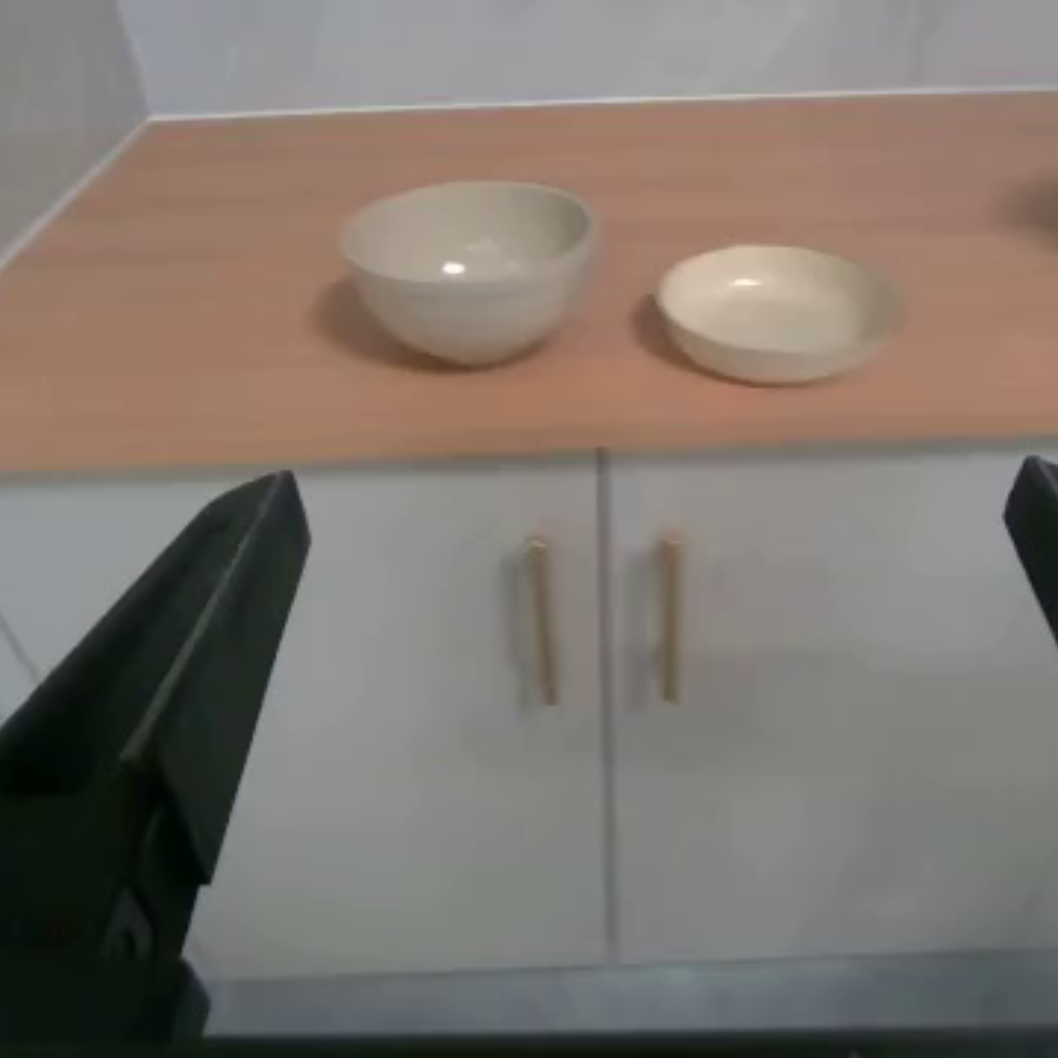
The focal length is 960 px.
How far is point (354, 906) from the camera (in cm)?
85.7
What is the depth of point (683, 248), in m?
0.668
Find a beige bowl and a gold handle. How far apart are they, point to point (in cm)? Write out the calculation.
Beige bowl: at (465, 251), depth ≈ 58.2 cm
Gold handle: at (539, 542), depth ≈ 55.2 cm
Gap across the image ≈ 18.4 cm
Depth gap = 58.2 - 55.2 = 3.0 cm
Distance = sqrt(gap across the image^2 + depth gap^2) = sqrt(18.4^2 + 3.0^2) = 18.6 cm
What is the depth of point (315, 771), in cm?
71.2
